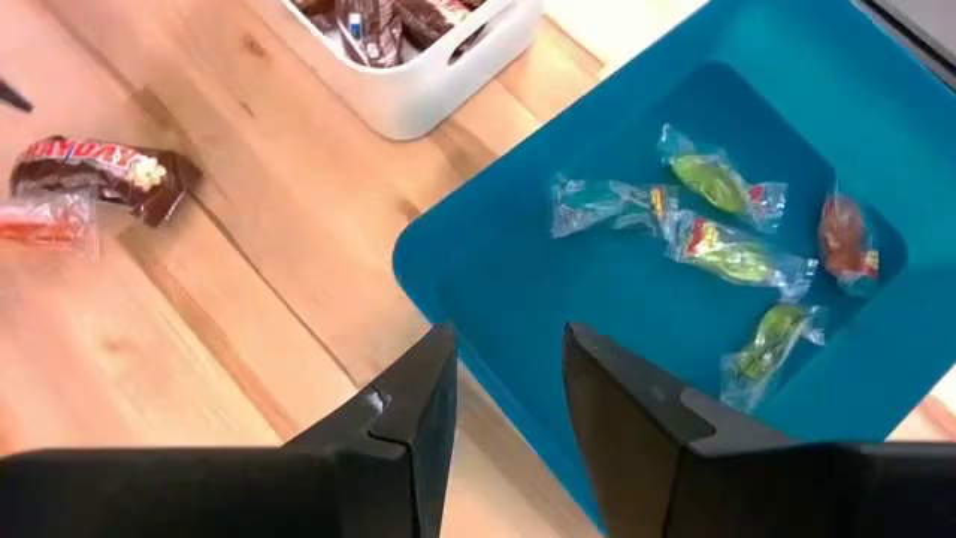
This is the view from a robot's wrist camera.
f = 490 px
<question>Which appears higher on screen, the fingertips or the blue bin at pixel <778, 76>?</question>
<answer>The blue bin at pixel <778, 76></answer>
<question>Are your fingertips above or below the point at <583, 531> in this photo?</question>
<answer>Above</answer>
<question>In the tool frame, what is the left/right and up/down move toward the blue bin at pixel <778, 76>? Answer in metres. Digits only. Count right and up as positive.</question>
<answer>0.163, 0.060</answer>
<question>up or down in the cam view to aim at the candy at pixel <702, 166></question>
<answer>up</answer>
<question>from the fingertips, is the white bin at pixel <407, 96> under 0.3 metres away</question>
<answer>Yes</answer>
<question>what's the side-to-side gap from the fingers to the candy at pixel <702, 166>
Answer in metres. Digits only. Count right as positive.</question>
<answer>0.113</answer>
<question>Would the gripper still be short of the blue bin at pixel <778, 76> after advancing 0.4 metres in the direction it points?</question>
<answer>No</answer>
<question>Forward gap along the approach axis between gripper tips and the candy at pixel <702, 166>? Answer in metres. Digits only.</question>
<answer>0.172</answer>
